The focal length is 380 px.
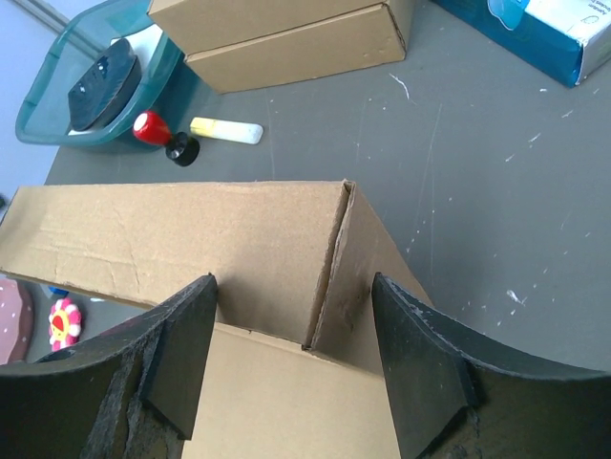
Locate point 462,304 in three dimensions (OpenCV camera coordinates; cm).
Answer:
(11.4, 5.2, 27.0)

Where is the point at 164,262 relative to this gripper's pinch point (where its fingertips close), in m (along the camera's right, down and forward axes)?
(-0.060, -0.007, 0.019)

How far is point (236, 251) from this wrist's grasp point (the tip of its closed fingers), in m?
0.027

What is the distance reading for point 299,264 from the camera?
0.433ft

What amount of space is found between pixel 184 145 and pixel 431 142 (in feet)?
0.982

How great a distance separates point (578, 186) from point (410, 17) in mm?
231

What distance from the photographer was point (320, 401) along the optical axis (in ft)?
0.975

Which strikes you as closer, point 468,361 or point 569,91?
point 468,361

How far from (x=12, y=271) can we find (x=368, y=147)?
0.954ft

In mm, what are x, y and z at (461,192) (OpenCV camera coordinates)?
(124, -32, 296)

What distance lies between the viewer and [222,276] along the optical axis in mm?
149

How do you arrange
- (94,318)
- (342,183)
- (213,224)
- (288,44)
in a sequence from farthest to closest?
(94,318), (288,44), (213,224), (342,183)

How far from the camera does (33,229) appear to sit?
9.31 inches

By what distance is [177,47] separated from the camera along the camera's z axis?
1.521ft

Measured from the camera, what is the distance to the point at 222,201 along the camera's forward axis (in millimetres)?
164

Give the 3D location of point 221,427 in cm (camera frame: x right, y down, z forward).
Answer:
(-7.7, 17.6, 33.6)

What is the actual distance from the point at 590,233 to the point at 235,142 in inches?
14.22

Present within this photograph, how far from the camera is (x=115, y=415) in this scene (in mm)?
66

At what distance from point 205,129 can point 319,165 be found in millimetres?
177

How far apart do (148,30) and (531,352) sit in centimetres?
65.9

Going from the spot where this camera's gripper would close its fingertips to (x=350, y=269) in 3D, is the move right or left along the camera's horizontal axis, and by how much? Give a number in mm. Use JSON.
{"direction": "right", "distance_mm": 20}

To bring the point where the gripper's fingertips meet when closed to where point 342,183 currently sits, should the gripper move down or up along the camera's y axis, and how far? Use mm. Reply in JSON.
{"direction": "up", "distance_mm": 38}

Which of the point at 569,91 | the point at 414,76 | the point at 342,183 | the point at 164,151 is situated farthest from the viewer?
the point at 164,151

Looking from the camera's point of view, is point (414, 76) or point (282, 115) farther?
point (282, 115)

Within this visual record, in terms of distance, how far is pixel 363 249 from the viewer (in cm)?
14.6

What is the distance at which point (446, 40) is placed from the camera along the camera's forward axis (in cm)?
34.9
